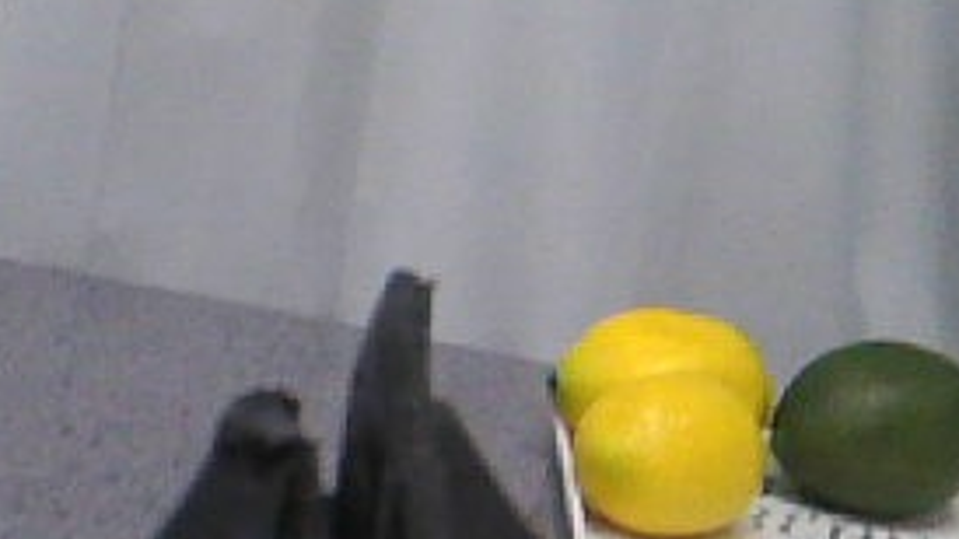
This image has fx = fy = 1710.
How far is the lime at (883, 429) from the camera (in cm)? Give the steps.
Actual size ≈ 6.7 cm
Opposite edges: (883, 341), (883, 516)
Size in the image = 516 − 341 = 175 px
Depth = focal length × actual size ÷ size in the image = 1710 × 6.7 ÷ 175 = 65.5 cm
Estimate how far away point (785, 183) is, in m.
0.80
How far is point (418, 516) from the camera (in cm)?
9.7
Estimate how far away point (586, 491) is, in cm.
60.3
